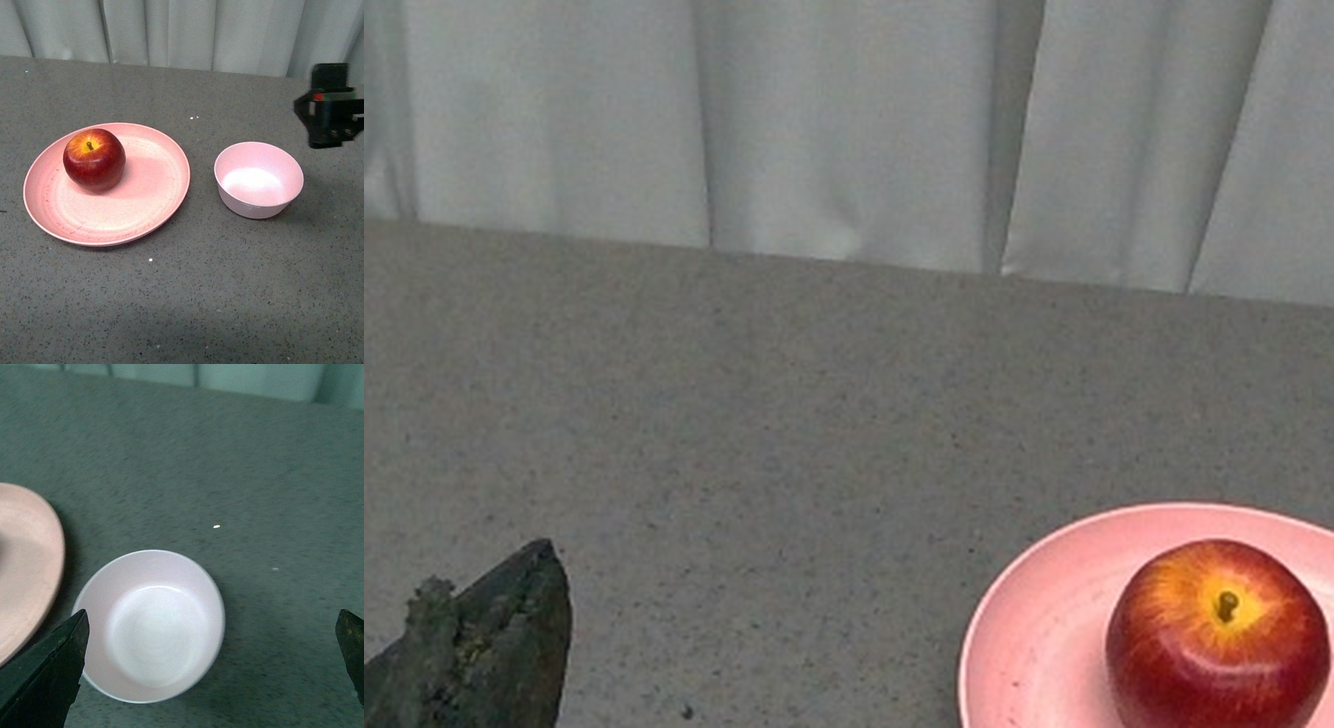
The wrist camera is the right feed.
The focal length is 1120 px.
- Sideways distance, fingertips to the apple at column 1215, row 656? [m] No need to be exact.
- 0.09 metres right to line up with the apple at column 1215, row 656.
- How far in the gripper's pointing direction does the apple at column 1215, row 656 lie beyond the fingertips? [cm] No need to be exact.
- 21 centimetres in the pointing direction.
